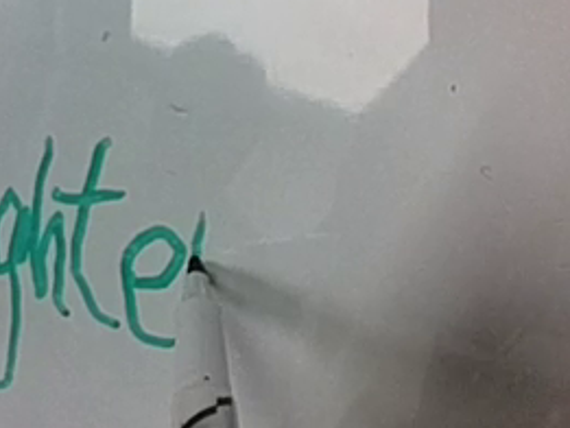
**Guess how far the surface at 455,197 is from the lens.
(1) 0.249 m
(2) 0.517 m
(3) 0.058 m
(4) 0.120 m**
4

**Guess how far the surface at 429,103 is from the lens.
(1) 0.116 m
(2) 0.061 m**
1

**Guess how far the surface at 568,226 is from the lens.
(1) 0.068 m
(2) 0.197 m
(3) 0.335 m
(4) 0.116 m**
4

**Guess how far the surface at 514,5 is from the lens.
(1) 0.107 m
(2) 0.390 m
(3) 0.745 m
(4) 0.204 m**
1

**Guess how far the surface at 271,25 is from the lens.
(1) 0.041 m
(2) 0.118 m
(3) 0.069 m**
2

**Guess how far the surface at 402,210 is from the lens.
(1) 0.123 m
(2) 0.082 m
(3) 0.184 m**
1

